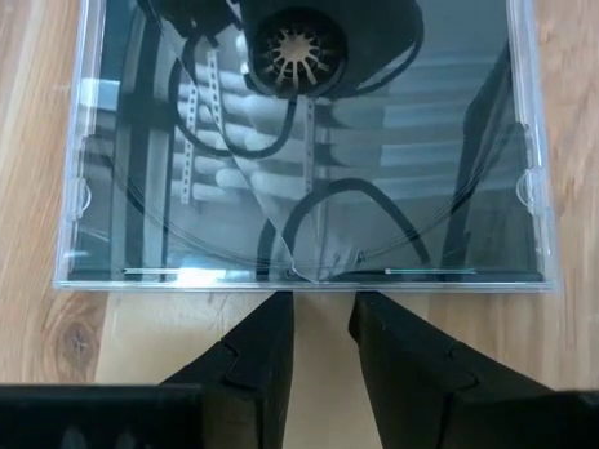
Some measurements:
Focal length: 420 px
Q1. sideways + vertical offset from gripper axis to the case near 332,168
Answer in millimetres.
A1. 1 mm right; 35 mm up

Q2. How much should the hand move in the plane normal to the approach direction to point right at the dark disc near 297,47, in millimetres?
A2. 8 mm left; 65 mm up

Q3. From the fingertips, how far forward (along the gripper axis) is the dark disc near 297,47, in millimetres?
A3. roughly 29 mm

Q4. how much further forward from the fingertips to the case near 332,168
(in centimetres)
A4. roughly 1.4 cm

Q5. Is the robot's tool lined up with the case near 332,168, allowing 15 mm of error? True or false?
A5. false

